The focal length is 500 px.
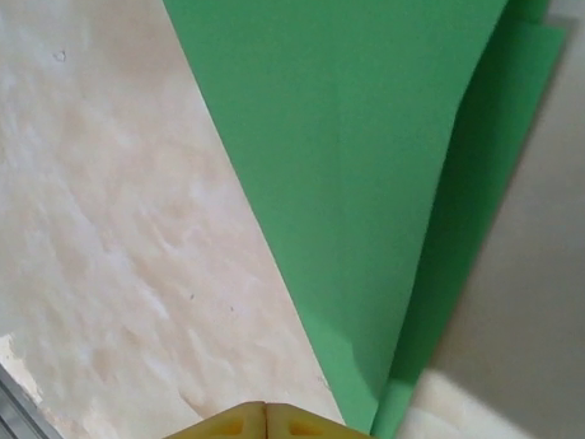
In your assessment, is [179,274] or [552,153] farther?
[179,274]

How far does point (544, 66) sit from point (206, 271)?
0.319ft

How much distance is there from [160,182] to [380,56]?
0.078 m

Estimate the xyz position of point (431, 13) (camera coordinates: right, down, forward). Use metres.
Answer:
(0.025, -0.036, 0.091)

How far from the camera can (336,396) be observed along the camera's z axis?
0.400 feet

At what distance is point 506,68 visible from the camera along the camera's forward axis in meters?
0.087

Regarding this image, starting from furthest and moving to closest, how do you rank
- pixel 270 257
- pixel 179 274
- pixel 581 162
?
pixel 179 274
pixel 270 257
pixel 581 162

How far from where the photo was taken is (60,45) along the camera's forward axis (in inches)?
6.51

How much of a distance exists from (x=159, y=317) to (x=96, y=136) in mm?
64

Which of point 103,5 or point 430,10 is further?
point 103,5

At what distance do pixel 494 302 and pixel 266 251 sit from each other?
56 mm

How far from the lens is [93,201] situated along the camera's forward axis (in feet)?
0.565

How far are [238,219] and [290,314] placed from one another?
28 mm

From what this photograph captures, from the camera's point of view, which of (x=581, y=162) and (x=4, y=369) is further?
(x=4, y=369)

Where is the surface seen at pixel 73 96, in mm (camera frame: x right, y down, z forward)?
(-75, -42, 167)

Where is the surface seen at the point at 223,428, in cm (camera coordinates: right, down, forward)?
(-1.1, 3.4, 7.9)

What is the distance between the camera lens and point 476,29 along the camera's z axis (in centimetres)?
8.8

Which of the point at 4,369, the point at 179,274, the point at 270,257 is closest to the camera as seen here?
the point at 270,257

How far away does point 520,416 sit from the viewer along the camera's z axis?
9.8cm

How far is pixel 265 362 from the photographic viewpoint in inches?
5.39

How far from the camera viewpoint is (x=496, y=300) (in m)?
0.096

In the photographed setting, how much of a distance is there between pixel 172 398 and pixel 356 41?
0.129 meters

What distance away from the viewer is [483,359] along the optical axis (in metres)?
0.100
